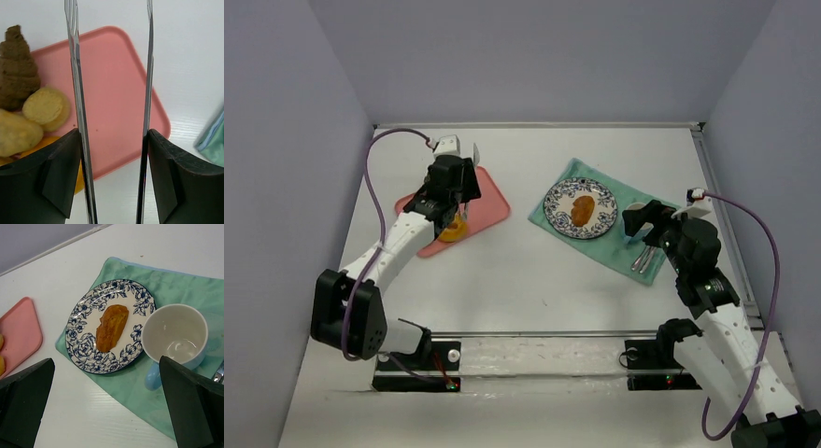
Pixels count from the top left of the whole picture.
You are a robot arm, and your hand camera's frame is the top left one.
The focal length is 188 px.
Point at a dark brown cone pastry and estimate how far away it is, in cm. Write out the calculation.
Location: (16, 66)
Edge pixels: (16, 109), (20, 30)
Size in the image = sqrt((20 - 16)^2 + (109 - 30)^2) = 79 px
Actual size: about 10.5 cm
Distance = focal length * actual size / size in the image = 188 * 10.5 / 79 = 25.0 cm
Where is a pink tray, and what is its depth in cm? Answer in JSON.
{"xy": [111, 80], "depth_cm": 31.3}
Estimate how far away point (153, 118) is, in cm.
31.6
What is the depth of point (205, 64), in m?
0.348
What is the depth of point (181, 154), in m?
0.091
